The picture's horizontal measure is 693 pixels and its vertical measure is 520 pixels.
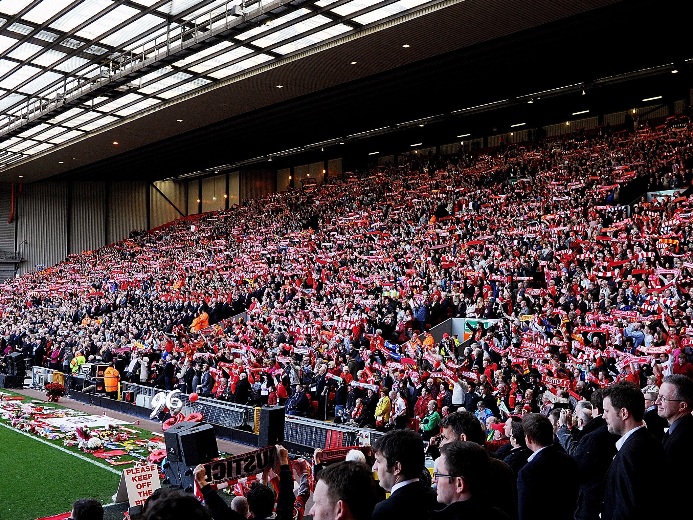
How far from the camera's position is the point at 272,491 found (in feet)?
13.8

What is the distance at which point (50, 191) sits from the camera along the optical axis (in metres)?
47.1

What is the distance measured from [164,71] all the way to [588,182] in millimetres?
15707

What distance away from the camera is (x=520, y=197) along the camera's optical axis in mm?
22609

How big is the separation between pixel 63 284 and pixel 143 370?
21.6m

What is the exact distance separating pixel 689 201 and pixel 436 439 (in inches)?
477

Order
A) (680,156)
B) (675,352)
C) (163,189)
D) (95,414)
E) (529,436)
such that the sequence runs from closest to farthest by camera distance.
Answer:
(529,436) → (675,352) → (95,414) → (680,156) → (163,189)

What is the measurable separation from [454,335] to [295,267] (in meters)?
9.66

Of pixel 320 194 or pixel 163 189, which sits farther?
pixel 163 189

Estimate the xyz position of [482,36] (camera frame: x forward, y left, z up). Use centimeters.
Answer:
(1920, -418, 691)

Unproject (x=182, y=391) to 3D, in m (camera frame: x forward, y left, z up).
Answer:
(17.22, 4.53, -3.65)

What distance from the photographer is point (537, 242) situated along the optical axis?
18.2 m

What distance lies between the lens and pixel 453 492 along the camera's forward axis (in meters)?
2.75

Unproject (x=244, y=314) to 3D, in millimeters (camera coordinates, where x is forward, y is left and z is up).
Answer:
(24172, 3949, -2109)

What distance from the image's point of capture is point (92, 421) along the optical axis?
15320 millimetres

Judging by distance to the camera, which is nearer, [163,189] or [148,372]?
[148,372]

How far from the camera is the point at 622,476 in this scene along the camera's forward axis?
331 centimetres

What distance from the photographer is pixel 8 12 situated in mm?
18078

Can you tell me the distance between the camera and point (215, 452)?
6.77m

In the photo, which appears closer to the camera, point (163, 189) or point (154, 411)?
point (154, 411)

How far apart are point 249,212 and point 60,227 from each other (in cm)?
1756

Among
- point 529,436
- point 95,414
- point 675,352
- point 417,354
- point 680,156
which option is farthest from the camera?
point 680,156

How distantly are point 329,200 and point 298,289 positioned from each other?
12.4 meters
